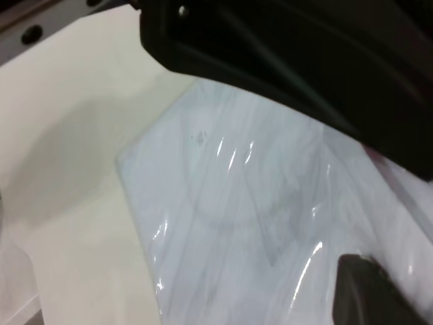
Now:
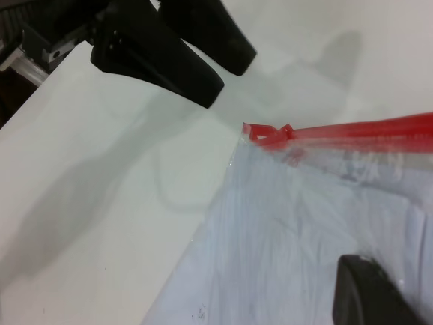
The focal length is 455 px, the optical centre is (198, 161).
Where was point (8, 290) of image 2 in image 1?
[10, 194]
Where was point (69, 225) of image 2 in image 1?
[73, 125]
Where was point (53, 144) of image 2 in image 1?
[51, 37]
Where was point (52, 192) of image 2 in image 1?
[52, 90]
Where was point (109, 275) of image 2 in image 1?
[119, 178]
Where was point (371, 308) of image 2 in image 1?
on the gripper
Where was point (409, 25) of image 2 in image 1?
out of view
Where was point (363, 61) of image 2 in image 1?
out of view
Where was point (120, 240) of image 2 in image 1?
[131, 141]
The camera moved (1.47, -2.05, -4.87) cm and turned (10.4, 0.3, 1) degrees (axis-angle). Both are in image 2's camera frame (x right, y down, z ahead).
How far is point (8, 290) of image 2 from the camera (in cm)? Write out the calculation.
In image 1: (10, 194)
Lens distortion: small
Without the rotation = (10, 194) rotated by (-10.4, -0.3, -1) degrees = (3, 283)
Disparity in y = 283 - 290 = -7 px, too small to triangulate
Depth ≈ 51.7 cm
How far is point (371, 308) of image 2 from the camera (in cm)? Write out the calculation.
In image 1: it moves with the camera, so can't triangulate
Depth ≈ 9.4 cm
